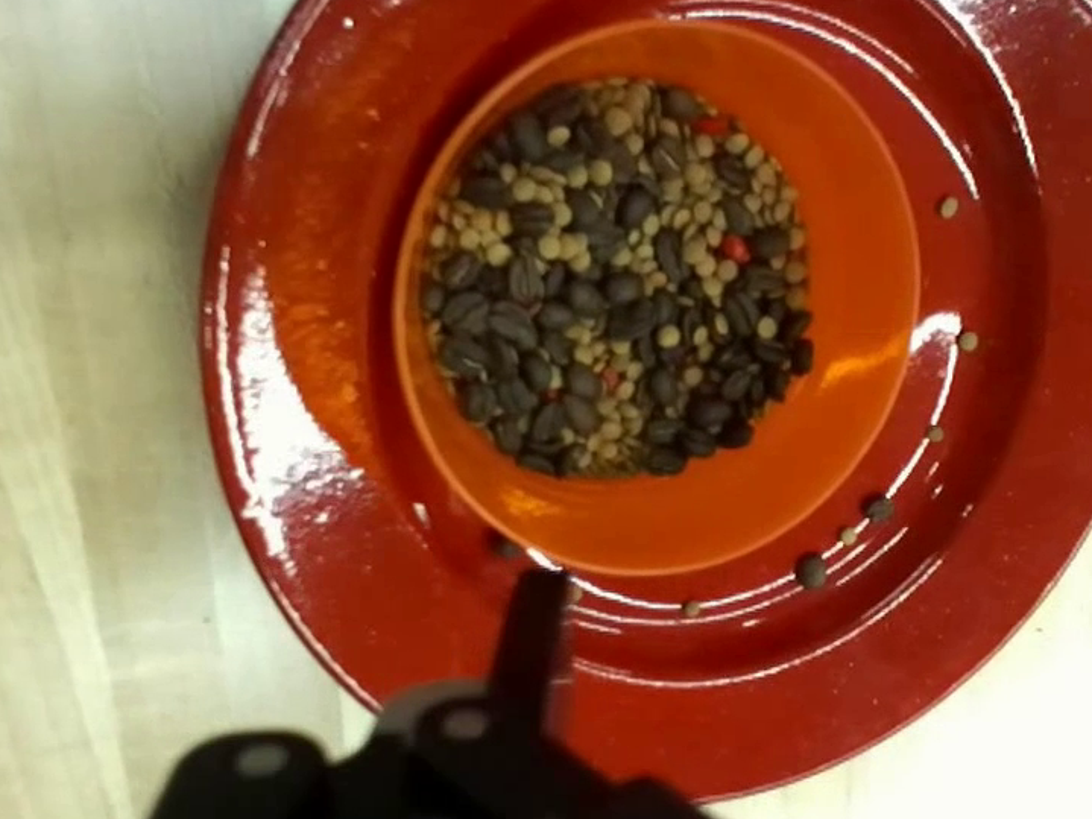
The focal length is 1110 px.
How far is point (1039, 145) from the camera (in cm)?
28.8
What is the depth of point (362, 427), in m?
0.238
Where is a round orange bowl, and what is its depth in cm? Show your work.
Position in the image: (618, 526)
Endpoints: (655, 20), (655, 573)
Apparent span = 573 − 20 = 553 px
Real span ≈ 12.8 cm
Depth = focal length × real span / apparent span = 1110 × 12.8 / 553 = 25.7 cm
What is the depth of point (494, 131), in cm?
24.4
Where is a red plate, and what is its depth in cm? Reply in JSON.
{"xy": [975, 44], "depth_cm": 27.0}
